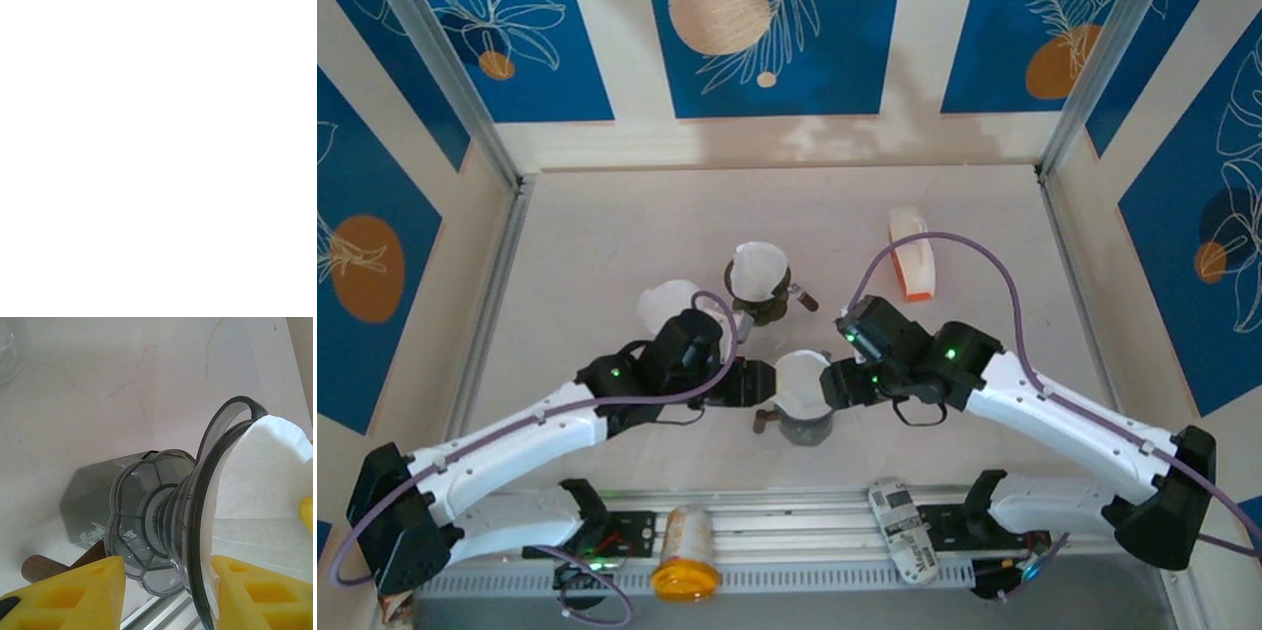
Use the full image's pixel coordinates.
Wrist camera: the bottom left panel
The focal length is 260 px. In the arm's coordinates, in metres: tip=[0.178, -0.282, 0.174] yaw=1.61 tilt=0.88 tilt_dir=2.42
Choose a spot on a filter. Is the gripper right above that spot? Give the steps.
Filter: at (260, 480)
Where the gripper would land: (46, 537)
Gap right in the picture ~ 0.067 m
Gap up in the picture ~ 0.036 m
Picture right, in the arm's axes = (cos(yaw), sin(yaw)) = (cos(1.61), sin(1.61)) = (-0.039, 0.999)
Picture up, in the arm's axes = (-sin(yaw), cos(yaw)) = (-0.999, -0.039)
Move = gap right * picture right + gap up * picture up = 0.067 * (-0.039, 0.999) + 0.036 * (-0.999, -0.039) = (-0.039, 0.066) m
New position = tip + move = (0.178, -0.282) + (-0.039, 0.066) = (0.139, -0.216) m
Distance to move = sqrt((-0.039)**2 + 0.066**2) = 0.077 m
Lined up (within 0.02 m)? 0.077 >= 0.02, so no
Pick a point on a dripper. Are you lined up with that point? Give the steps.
Dripper: at (149, 519)
Where the gripper would land: (46, 537)
Gap right in the picture ~ 0.035 m
Gap up in the picture ~ 0.016 m
Picture right, in the arm's axes = (cos(yaw), sin(yaw)) = (cos(1.61), sin(1.61)) = (-0.039, 0.999)
Picture up, in the arm's axes = (-sin(yaw), cos(yaw)) = (-0.999, -0.039)
Move = gap right * picture right + gap up * picture up = 0.035 * (-0.039, 0.999) + 0.016 * (-0.999, -0.039) = (-0.017, 0.034) m
New position = tip + move = (0.178, -0.282) + (-0.017, 0.034) = (0.161, -0.248) m
Distance to move = sqrt((-0.017)**2 + 0.034**2) = 0.038 m
Lined up (within 0.02 m)? 0.038 >= 0.02, so no
